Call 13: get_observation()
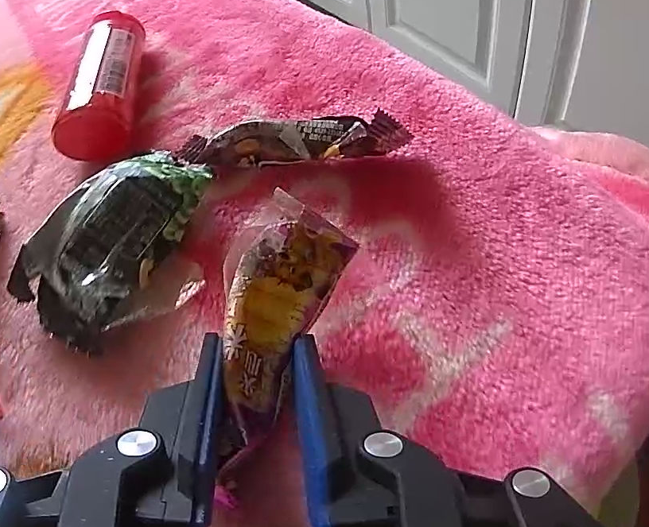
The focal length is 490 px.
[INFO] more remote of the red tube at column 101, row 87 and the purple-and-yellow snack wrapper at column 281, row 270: The red tube.
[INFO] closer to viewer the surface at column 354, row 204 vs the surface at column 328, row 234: The surface at column 328, row 234.
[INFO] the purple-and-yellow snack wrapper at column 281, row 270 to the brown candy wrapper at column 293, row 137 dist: 53 mm.
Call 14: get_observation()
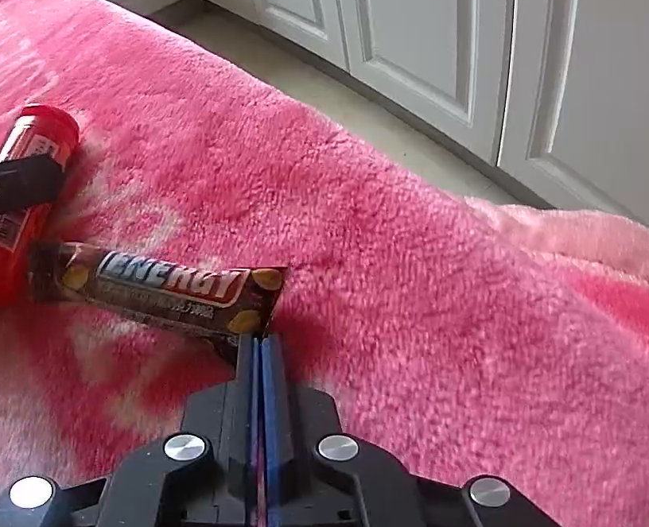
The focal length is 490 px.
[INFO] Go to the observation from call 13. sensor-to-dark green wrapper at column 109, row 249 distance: 139 mm.
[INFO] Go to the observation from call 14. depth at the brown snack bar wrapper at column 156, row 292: 130 mm.
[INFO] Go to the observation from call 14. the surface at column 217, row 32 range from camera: 1351 mm.
